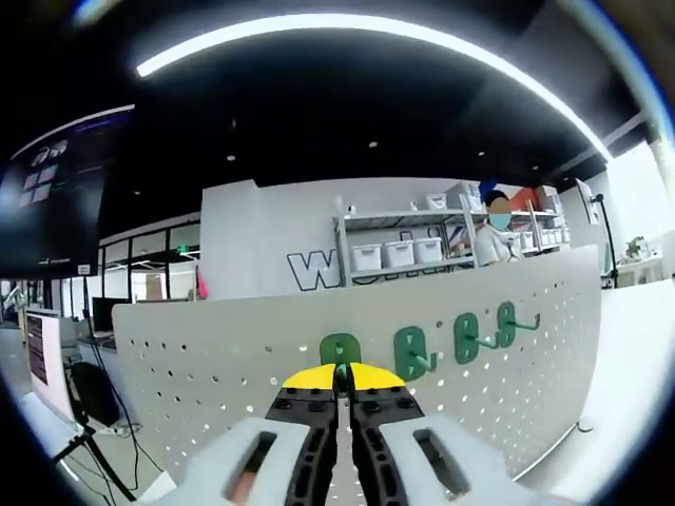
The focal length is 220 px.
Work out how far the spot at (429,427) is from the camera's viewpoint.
4.8 cm
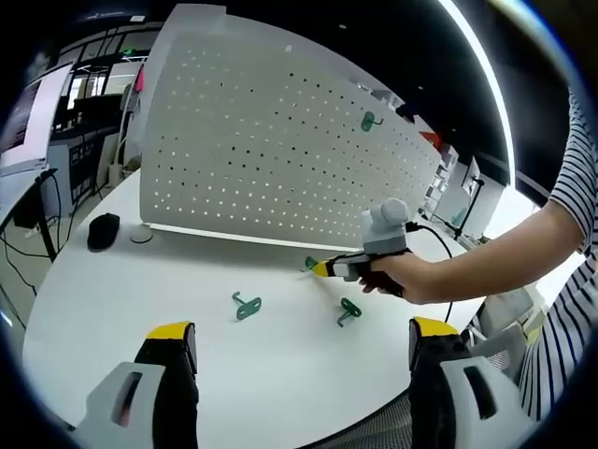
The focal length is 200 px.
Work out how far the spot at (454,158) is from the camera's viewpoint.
357.5 cm
